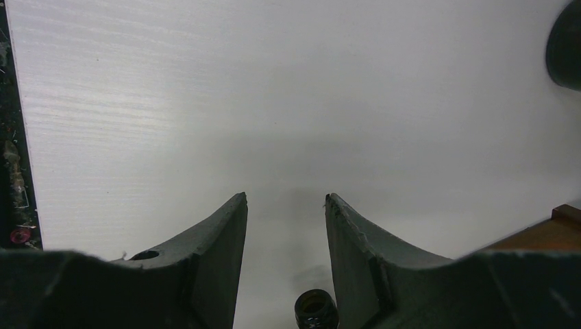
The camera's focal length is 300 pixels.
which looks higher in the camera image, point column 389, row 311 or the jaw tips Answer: The jaw tips
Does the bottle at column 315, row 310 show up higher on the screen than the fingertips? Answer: No
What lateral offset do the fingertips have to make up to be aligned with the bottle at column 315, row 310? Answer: Right 2.0 cm
